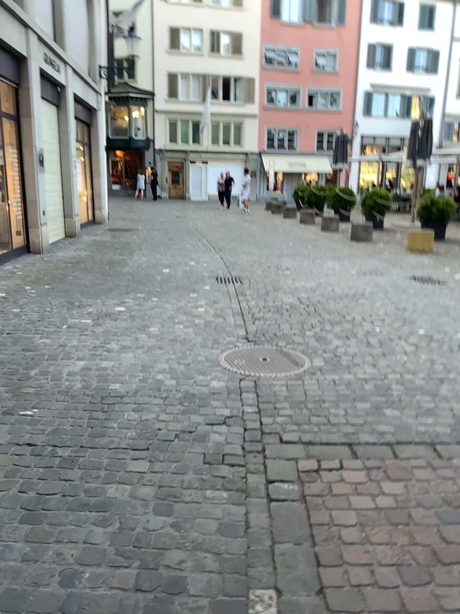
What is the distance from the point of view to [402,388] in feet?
11.0

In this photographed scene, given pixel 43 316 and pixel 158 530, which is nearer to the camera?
pixel 158 530

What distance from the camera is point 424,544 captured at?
75.1 inches

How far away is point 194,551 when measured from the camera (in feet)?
6.09

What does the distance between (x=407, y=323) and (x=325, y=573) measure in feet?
11.2

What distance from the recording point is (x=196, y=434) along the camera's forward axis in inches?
109

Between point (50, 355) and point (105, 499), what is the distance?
6.39 ft

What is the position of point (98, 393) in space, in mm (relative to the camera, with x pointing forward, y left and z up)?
(3207, 825, -586)

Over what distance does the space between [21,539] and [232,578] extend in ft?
2.61

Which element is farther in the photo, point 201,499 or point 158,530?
point 201,499

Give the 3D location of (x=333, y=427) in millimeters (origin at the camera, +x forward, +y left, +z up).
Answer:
(2861, -585, -712)

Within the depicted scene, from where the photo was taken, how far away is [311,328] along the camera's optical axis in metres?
4.76

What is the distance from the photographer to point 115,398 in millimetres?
3150

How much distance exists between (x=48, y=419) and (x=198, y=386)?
100 centimetres

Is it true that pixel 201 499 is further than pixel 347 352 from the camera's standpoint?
No

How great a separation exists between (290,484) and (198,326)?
2636 mm

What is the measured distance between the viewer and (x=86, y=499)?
7.00 feet

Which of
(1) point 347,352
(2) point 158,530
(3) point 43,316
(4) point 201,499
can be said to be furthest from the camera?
(3) point 43,316

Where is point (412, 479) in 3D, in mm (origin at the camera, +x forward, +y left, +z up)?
(2326, -837, -820)

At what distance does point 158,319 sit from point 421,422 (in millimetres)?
2784

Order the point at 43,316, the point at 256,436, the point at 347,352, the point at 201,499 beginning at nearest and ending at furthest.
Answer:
the point at 201,499
the point at 256,436
the point at 347,352
the point at 43,316

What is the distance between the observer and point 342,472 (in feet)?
7.86

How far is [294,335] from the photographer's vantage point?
4.55 meters
